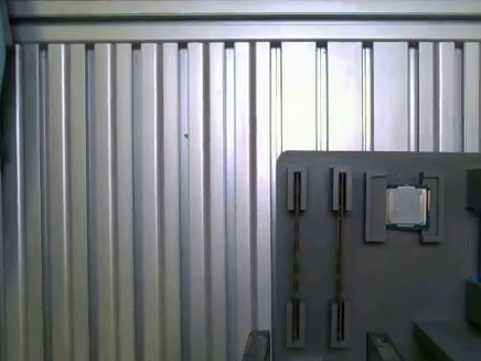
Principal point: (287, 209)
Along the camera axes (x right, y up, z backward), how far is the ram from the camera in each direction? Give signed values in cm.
(4.3, -4.2, -36.2)
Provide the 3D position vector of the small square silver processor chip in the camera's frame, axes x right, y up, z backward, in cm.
(9.9, 0.2, -35.6)
